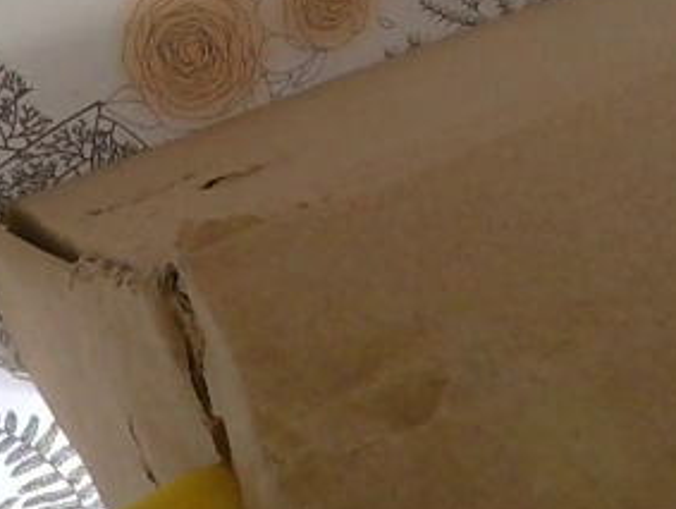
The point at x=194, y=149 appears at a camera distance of 224 mm.
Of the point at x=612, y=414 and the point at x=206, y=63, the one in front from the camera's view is the point at x=612, y=414.
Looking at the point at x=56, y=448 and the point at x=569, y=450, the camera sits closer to the point at x=569, y=450.
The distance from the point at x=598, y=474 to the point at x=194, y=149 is 164 mm.
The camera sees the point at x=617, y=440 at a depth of 78 mm.
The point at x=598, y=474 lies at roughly 76 mm from the camera.
